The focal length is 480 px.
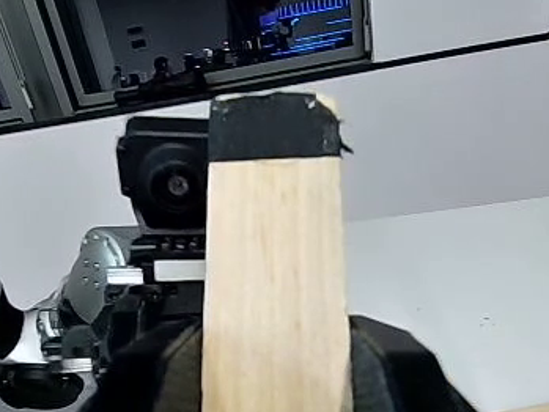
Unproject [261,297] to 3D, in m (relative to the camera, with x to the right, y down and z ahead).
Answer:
(-0.003, 0.018, 0.094)

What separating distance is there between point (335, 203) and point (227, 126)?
3.1 centimetres

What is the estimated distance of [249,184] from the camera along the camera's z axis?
10.6 cm

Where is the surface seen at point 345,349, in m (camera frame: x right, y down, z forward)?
(0.014, 0.027, 0.088)

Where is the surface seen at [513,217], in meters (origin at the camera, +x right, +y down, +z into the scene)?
(0.386, 0.019, 0.770)

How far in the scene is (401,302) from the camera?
0.577 m

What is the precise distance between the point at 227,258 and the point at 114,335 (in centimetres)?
9.4

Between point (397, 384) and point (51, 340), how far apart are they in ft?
1.142

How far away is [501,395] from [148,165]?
1.226 feet

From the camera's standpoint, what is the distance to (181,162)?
176mm

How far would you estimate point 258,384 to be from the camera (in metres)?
0.086

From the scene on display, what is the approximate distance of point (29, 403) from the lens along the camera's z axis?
1.187 feet

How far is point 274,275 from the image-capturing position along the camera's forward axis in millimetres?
96

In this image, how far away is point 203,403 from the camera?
0.086 metres

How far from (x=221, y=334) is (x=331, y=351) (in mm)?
22

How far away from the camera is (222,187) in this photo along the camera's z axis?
106mm

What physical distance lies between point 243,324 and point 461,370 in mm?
414

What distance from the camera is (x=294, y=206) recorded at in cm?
10.2
